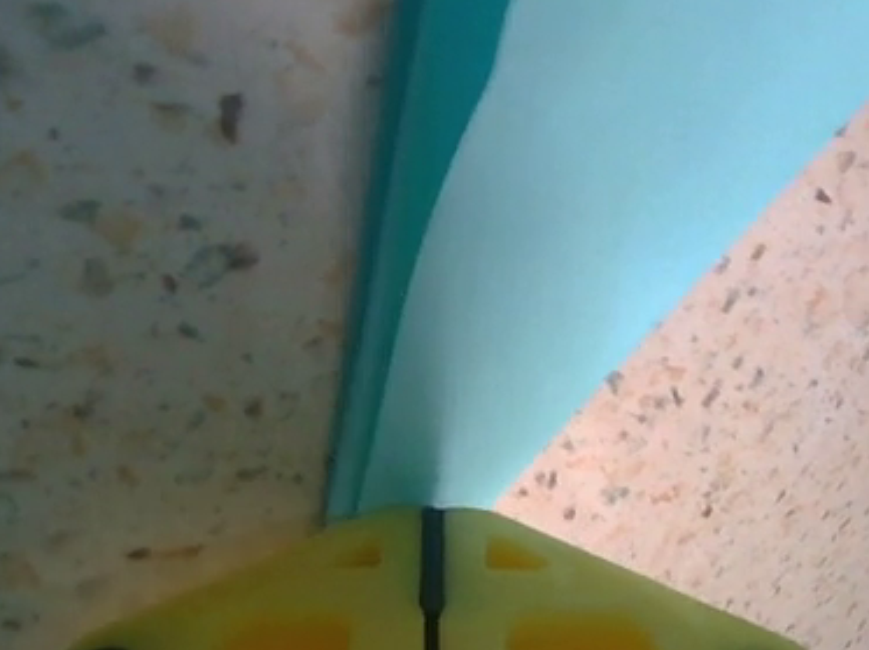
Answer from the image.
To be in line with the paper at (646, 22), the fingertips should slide 2 cm right.
